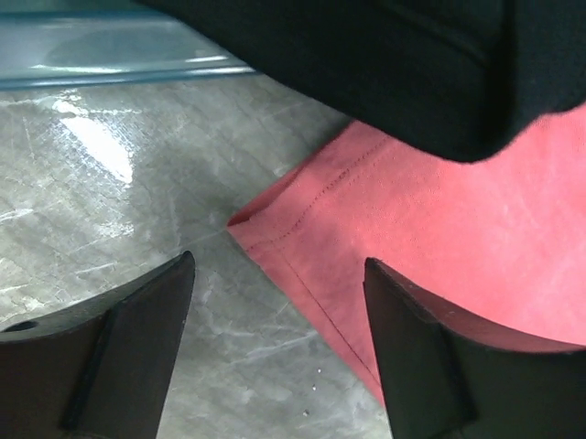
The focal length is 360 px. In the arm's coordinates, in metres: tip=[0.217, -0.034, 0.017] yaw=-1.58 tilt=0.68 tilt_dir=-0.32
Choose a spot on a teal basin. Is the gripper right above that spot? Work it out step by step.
Teal basin: at (110, 55)
Where the gripper would land: (272, 256)
Error right in the image ≈ -0.044 m
Error up in the image ≈ 0.067 m
Image right, in the arm's axes = (cos(yaw), sin(yaw)) = (cos(-1.58), sin(-1.58)) = (-0.009, -1.000)
Image up, in the arm's axes = (-sin(yaw), cos(yaw)) = (1.000, -0.009)
Move = error right × image right + error up × image up = -0.044 × (-0.009, -1.000) + 0.067 × (1.000, -0.009) = (0.067, 0.043) m
New position = tip + move = (0.217, -0.034) + (0.067, 0.043) = (0.284, 0.009) m
Length of the move = √(0.067² + 0.043²) = 0.080 m
Lined up (within 0.02 m)? 0.080 ≥ 0.02, so no
